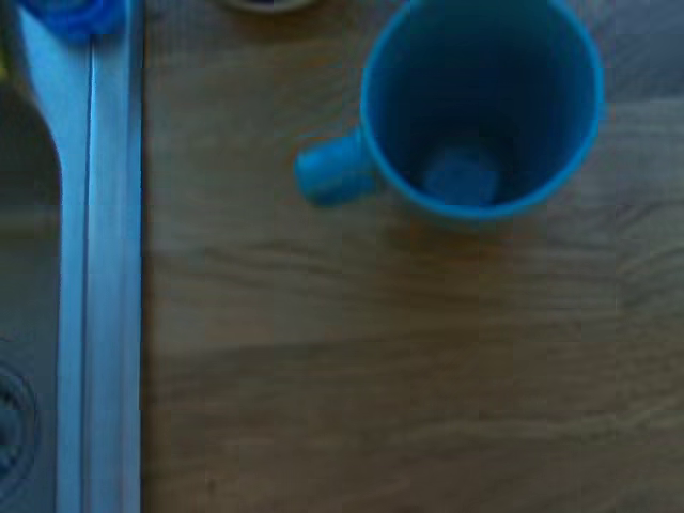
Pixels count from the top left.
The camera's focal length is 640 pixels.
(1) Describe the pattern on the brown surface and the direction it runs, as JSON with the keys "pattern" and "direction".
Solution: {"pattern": "wood grain", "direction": "horizontal"}
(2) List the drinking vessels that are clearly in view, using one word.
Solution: Mug
(3) The surface at (162, 448) is how far from the camera in millimetres? Roughly is fine. Digits only.
Solution: 317
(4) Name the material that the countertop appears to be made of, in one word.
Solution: Wood
(5) Along the viewing direction, how far away is the surface at (111, 94) in millimetres? Roughly is fine. Digits only.
Solution: 342
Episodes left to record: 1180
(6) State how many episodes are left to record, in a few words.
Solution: 1180 episodes left
(7) Now find how far the surface at (30, 423) is from the mug at pixel (482, 100). (Unit: millimetres) Roughly is fine. Digits only.
Solution: 270
(8) What's farther from the viewpoint: the surface at (136, 114) or the mug at pixel (482, 100)?
Solution: surface at (136, 114)
